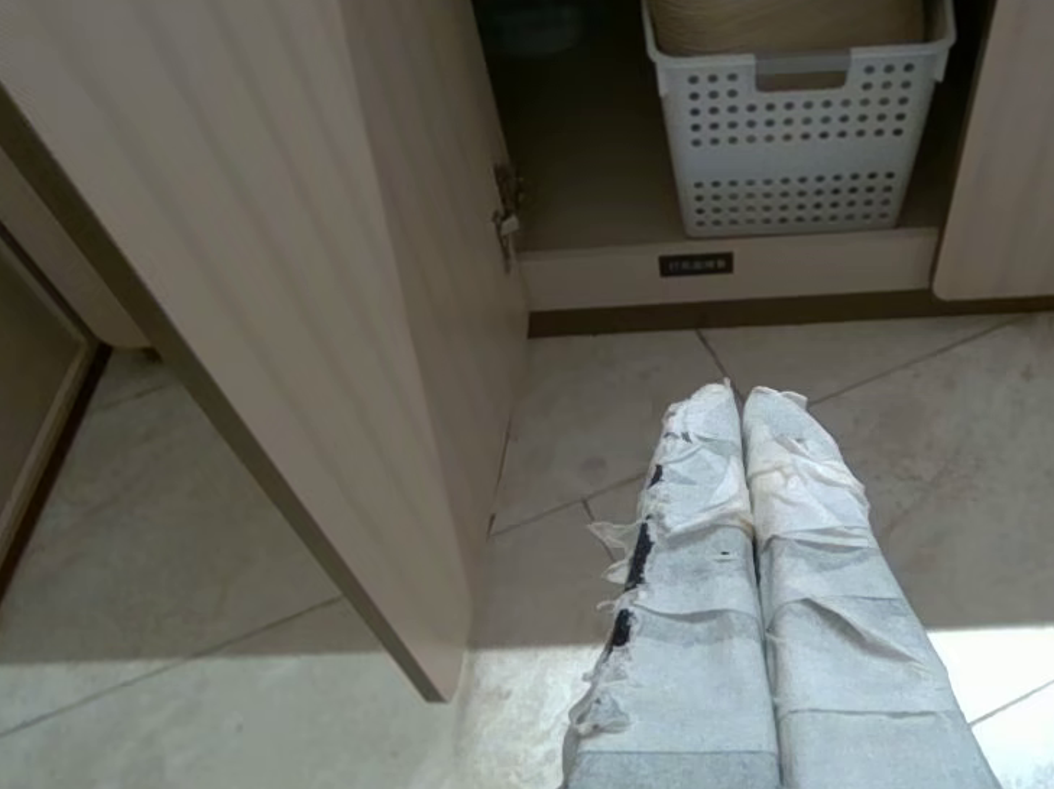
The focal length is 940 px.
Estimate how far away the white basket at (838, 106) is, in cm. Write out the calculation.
Actual size ≈ 23.2 cm
Opposite edges: (668, 132), (931, 93)
Size in the image = √((931 − 668)² + (132 − 93)²) = 266 px
Distance from the camera = focal length × actual size ÷ size in the image = 940 × 23.2 ÷ 266 = 82.0 cm
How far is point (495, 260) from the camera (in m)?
0.810
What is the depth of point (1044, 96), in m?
0.728
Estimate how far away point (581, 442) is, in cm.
91.1
